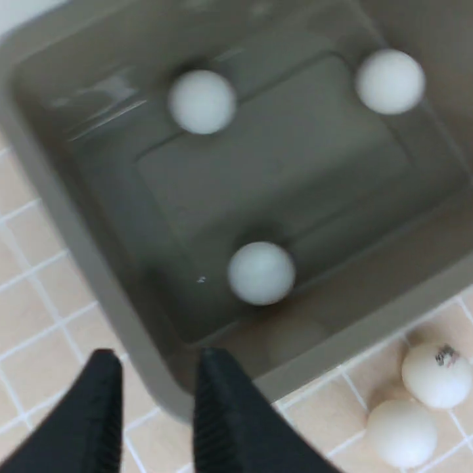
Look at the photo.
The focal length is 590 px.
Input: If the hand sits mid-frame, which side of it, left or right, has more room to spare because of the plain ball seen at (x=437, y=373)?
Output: Left.
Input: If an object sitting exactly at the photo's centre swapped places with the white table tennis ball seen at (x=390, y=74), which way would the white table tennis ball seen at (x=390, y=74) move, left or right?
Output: Left.
